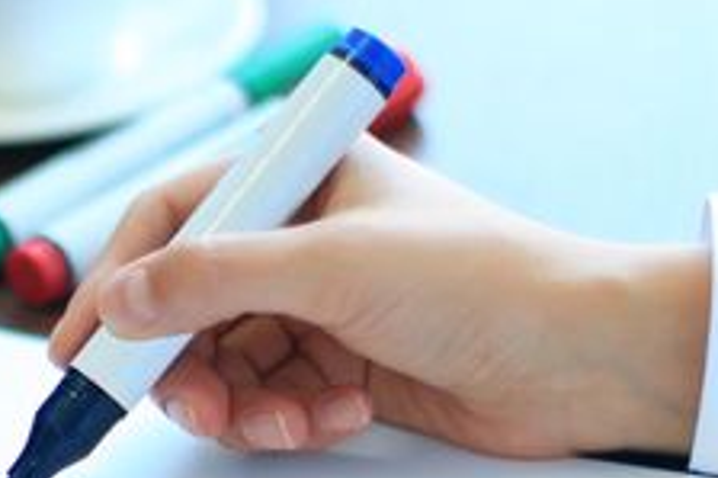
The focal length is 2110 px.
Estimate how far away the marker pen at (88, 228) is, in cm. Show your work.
Edges: (4, 284), (423, 70)
Actual size parallel to the image plane ≈ 14.8 cm
Size in the image = √((423 − 4)² + (284 − 70)²) = 470 px
Distance = focal length × actual size / size in the image = 2110 × 14.8 / 470 = 66.4 cm
